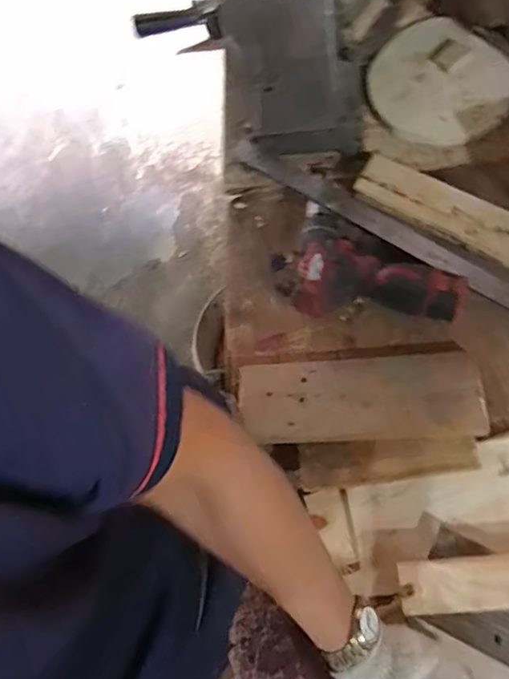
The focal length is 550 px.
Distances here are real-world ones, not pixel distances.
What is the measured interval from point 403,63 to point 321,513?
564 millimetres

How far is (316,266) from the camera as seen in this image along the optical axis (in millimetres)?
608

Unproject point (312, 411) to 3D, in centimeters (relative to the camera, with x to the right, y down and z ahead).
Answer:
(6.3, 7.8, 59.6)

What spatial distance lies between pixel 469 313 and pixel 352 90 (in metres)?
0.294

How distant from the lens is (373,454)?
568 millimetres

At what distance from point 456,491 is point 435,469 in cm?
3.4

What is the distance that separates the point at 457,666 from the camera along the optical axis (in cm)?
48.4

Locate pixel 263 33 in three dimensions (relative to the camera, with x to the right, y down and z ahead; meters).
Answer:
(0.012, -0.381, 0.700)

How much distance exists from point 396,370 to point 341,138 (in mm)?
292

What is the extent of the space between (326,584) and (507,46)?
65.3 centimetres

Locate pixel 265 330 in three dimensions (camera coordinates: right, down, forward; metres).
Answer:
(0.014, -0.010, 0.666)

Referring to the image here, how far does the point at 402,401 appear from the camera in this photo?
0.573 meters

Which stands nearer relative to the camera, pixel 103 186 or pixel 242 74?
pixel 242 74

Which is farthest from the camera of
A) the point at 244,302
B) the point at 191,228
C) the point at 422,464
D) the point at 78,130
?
the point at 78,130

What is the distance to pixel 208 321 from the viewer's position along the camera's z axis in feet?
3.882

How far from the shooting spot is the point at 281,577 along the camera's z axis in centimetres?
39.9

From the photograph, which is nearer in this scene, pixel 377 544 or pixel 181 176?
pixel 377 544

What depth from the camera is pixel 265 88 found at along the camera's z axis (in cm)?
70.4

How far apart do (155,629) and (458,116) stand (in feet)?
2.078

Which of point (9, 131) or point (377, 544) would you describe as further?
point (9, 131)

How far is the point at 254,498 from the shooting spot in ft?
1.176

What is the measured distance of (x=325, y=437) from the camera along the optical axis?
58.2 cm

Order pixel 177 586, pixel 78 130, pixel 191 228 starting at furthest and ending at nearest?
pixel 78 130 > pixel 191 228 > pixel 177 586
